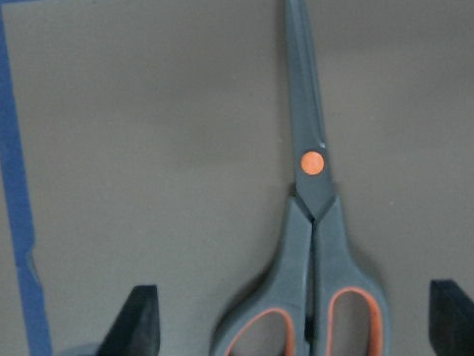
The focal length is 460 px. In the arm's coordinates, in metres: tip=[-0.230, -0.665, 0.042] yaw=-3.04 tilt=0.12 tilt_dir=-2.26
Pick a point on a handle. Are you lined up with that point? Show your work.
Handle: pixel (282, 293)
Spot straight below the gripper: (277, 257)
Gap right in the picture ≈ 0.002 m
Gap up in the picture ≈ -0.015 m
Picture right, in the arm's axes = (cos(yaw), sin(yaw)) = (cos(-3.04), sin(-3.04)) = (-0.995, -0.101)
Picture up, in the arm's axes = (-sin(yaw), cos(yaw)) = (0.101, -0.995)
Move = gap right × picture right + gap up × picture up = 0.002 × (-0.995, -0.101) + (-0.015) × (0.101, -0.995) = (-0.004, 0.015) m
Target = tip + move = (-0.230, -0.665) + (-0.004, 0.015) = (-0.234, -0.650) m
Length of the move = √((-0.004)² + 0.015²) = 0.016 m
Lined up (within 0.02 m)? 0.016 < 0.02, so yes
